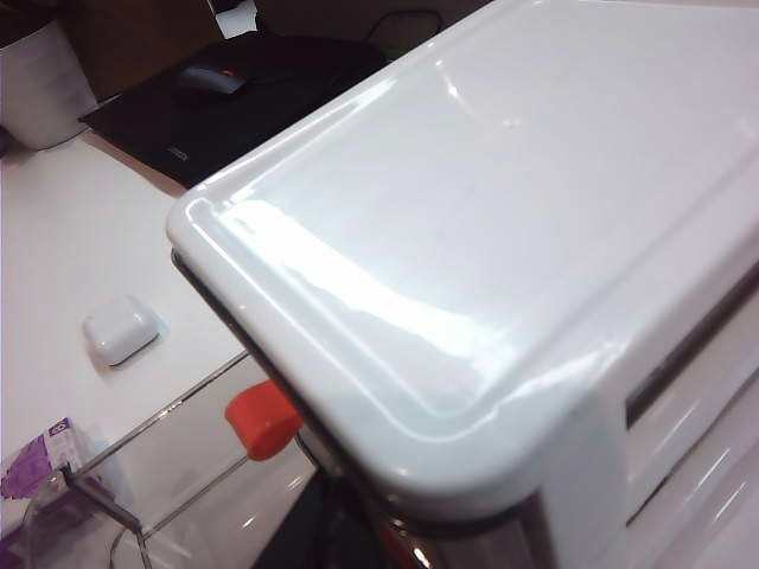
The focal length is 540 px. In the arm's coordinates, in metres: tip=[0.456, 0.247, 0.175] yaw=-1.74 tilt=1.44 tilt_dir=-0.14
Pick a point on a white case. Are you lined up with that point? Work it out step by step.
White case: pixel (120, 331)
Spot straight below the gripper: (335, 492)
Offset right in the picture ≈ -0.210 m
Offset up in the picture ≈ 0.212 m
Picture right, in the arm's axes = (cos(yaw), sin(yaw)) = (cos(-1.74), sin(-1.74)) = (-0.168, -0.986)
Picture up, in the arm's axes = (-sin(yaw), cos(yaw)) = (0.986, -0.168)
Move = offset right × picture right + offset up × picture up = -0.210 × (-0.168, -0.986) + 0.212 × (0.986, -0.168) = (0.244, 0.171) m
Target = tip + move = (0.456, 0.247) + (0.244, 0.171) = (0.700, 0.418) m
Distance to move = √(0.244² + 0.171²) = 0.298 m
Lined up (within 0.02 m)? 0.298 ≥ 0.02, so no
